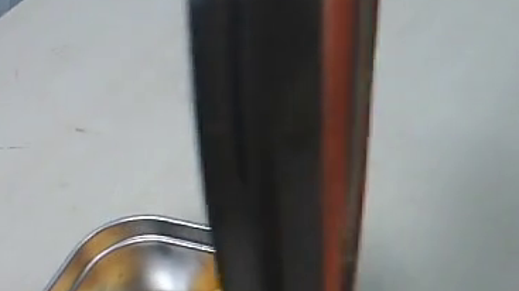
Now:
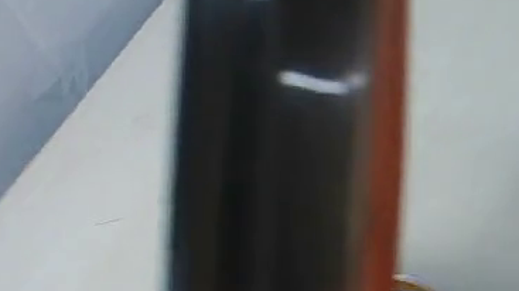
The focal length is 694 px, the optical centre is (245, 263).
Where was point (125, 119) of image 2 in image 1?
[43, 47]
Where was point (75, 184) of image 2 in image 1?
out of view
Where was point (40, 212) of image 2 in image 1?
out of view
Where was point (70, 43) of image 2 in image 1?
out of view
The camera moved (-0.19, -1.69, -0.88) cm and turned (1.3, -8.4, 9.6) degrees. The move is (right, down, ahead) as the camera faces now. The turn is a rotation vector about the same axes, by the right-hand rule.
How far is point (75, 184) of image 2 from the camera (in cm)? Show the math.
Same point in image 1: out of view, so can't triangulate
Depth ≈ 62.1 cm
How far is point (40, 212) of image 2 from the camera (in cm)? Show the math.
Same point in image 1: out of view, so can't triangulate
Depth ≈ 61.4 cm
